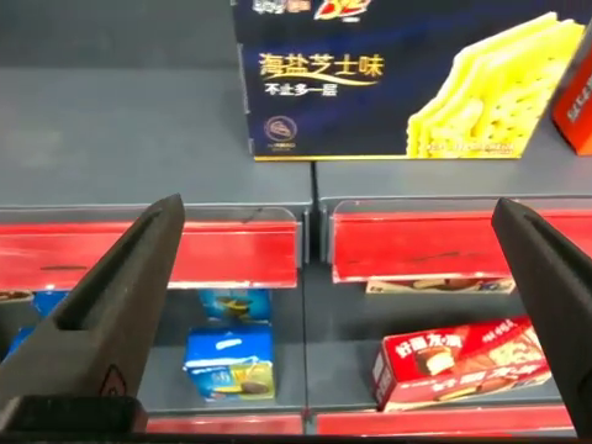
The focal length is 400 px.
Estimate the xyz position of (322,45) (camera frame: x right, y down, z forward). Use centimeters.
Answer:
(1.2, -8.2, 18.5)

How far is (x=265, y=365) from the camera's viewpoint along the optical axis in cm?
46.2

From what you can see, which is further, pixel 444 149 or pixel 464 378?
pixel 464 378

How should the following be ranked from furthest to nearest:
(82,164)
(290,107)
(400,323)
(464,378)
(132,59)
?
(400,323) > (464,378) > (132,59) > (82,164) > (290,107)

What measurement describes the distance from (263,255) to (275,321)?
0.421 meters

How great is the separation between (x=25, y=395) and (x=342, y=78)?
177 millimetres

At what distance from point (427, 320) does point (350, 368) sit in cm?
14.2

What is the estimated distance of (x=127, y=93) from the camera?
292mm

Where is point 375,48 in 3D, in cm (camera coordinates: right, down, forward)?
(3.7, -8.0, 18.5)

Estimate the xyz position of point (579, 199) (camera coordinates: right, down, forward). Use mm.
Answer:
(155, -12, 212)

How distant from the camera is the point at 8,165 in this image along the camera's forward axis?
0.809 ft

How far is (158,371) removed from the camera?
0.584 metres

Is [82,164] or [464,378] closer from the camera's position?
[82,164]

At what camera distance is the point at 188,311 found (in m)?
0.638

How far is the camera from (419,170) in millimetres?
228

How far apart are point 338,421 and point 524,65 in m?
0.504

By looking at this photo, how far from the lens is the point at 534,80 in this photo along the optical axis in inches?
7.63

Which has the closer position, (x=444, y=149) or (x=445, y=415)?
(x=444, y=149)

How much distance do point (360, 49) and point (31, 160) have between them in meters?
0.205

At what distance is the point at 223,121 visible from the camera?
0.268 metres

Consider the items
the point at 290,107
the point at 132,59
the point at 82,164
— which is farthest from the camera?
the point at 132,59

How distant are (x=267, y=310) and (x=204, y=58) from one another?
14.46 inches

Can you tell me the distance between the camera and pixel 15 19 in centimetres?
37.1
